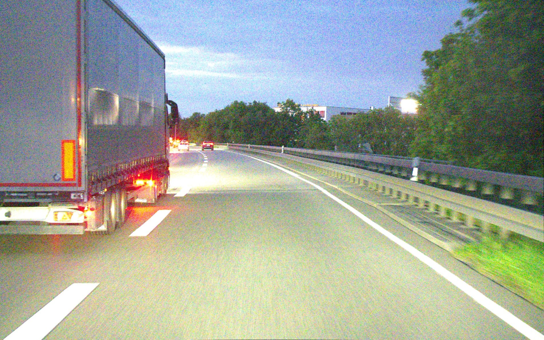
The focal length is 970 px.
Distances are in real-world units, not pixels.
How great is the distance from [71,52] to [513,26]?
67.1 ft

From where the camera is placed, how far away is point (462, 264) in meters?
12.7

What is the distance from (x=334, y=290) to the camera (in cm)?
1044

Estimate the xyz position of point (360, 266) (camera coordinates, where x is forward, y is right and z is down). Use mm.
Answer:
(12448, 1155, 1272)

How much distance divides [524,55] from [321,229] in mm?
15671

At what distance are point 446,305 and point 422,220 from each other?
9298 millimetres

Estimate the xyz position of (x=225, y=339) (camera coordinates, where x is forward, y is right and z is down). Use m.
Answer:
(7.80, -0.36, 1.38)

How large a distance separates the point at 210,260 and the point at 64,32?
3513mm

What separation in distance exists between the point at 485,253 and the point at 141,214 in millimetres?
9726

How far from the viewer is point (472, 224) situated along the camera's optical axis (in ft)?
58.9

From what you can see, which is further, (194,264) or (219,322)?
(194,264)

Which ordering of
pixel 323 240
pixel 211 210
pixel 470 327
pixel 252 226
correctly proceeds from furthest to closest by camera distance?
pixel 211 210
pixel 252 226
pixel 323 240
pixel 470 327

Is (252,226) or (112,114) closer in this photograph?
(112,114)

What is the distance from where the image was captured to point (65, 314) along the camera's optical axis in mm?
8880

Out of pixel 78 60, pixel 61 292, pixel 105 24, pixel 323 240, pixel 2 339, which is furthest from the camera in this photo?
pixel 323 240

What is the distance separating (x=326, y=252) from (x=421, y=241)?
2.30 m

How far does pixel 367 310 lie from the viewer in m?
9.21

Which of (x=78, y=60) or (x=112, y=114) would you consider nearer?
(x=78, y=60)

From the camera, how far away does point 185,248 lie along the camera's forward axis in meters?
14.4

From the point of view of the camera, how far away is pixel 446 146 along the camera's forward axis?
3731cm

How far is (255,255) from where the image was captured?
44.4 feet

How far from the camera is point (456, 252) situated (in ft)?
45.9

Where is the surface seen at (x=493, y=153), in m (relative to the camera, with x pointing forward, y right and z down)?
(36.73, 8.43, -0.49)
